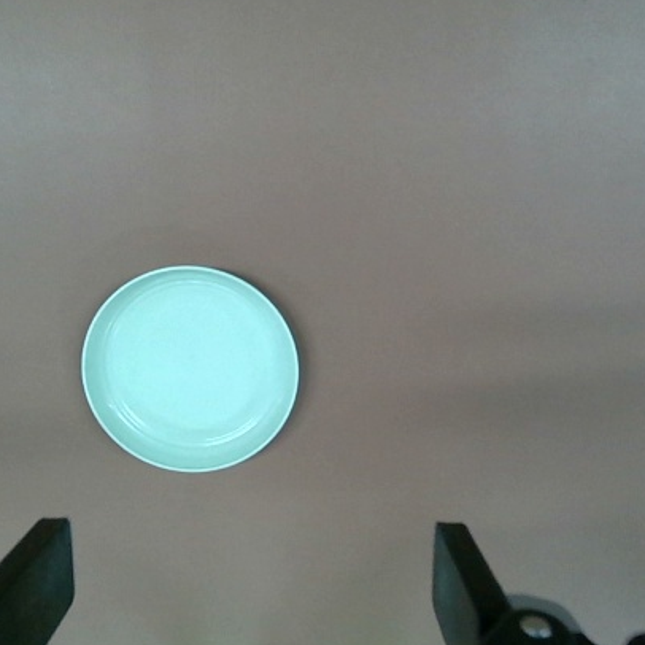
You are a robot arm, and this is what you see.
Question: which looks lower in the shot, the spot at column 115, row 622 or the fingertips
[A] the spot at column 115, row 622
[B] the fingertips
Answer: A

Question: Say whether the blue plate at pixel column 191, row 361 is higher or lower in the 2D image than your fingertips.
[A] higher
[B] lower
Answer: A

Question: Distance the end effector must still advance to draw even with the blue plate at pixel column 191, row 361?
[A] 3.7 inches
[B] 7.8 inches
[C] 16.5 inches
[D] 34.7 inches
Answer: C

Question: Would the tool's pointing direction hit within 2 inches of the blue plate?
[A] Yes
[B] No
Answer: B

